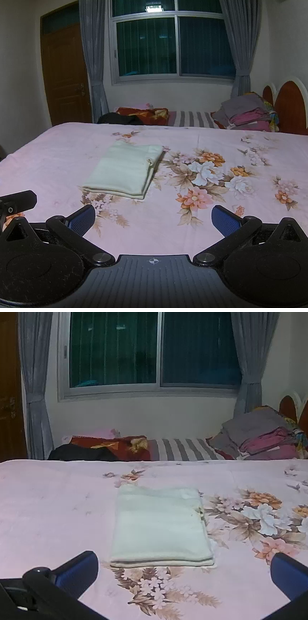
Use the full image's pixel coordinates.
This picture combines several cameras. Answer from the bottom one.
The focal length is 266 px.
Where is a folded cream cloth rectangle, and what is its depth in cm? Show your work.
Position in the image: (160, 527)
Edges: (114, 525), (206, 525)
Apparent size = 206 - 114 = 92 px
Real size ≈ 17.7 cm
Depth = focal length * real size / apparent size = 266 * 17.7 / 92 = 51.2 cm
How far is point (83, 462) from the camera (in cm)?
87.7
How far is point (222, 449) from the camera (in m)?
2.00
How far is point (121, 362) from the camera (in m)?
2.04
